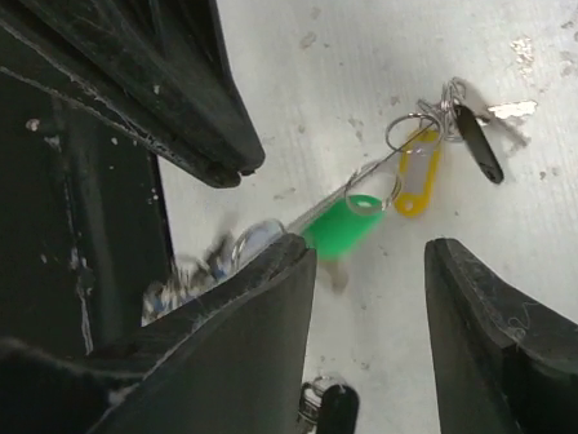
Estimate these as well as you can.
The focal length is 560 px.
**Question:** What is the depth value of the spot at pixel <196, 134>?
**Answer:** 5.5 inches

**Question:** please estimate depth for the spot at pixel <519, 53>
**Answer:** 11.1 inches

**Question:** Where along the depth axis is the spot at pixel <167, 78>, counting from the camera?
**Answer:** 5.2 inches

